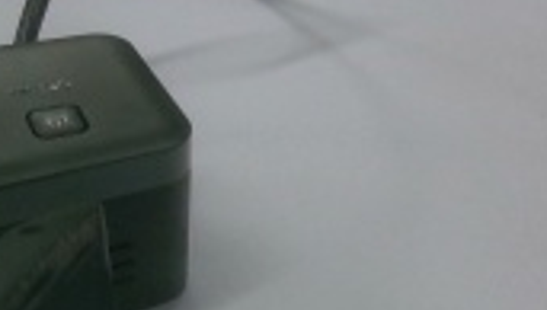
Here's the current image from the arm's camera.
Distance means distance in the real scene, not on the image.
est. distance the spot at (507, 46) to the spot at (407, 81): 7.6 cm
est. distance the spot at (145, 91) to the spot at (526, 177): 15.9 cm
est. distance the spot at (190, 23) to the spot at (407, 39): 10.7 cm
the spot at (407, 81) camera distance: 31.6 cm
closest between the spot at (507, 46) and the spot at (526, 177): The spot at (526, 177)
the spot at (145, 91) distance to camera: 18.3 cm
